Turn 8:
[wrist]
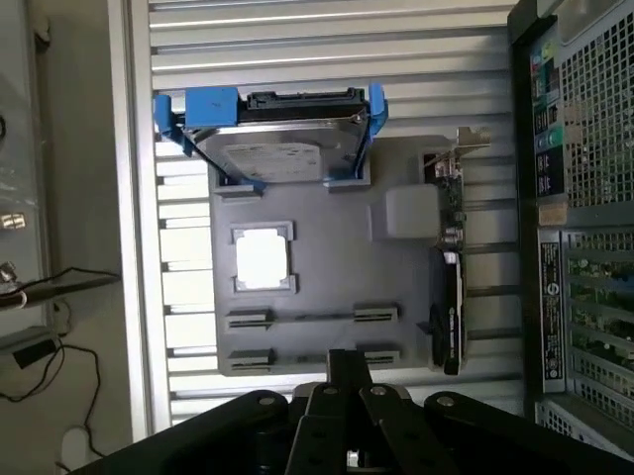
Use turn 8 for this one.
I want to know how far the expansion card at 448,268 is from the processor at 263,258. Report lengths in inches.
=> ~6.0 inches
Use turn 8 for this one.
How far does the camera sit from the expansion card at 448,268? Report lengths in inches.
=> ~10.8 inches
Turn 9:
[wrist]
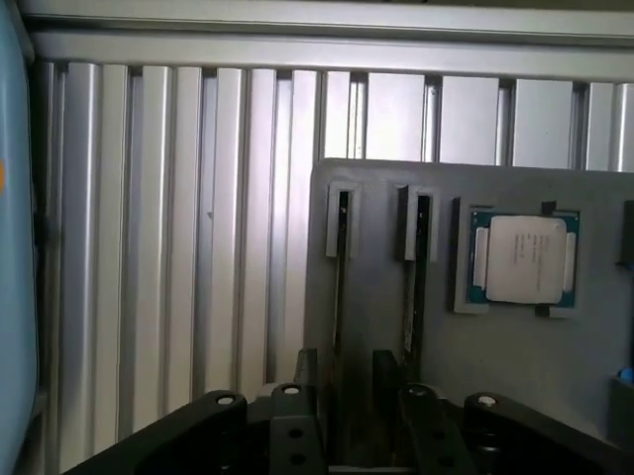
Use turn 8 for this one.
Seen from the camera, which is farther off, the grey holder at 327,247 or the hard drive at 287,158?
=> The grey holder
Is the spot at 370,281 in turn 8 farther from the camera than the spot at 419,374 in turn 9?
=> Yep
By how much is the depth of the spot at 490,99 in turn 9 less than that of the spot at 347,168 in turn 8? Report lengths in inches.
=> 3.8 inches
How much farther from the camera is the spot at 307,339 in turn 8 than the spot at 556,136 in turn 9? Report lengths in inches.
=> 5.6 inches
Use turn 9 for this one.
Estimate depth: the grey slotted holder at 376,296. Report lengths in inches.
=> ~7.9 inches
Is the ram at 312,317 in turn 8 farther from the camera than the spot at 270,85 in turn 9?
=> Yep
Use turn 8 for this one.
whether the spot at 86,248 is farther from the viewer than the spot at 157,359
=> Yep
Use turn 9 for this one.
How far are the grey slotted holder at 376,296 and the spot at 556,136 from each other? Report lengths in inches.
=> ~5.0 inches
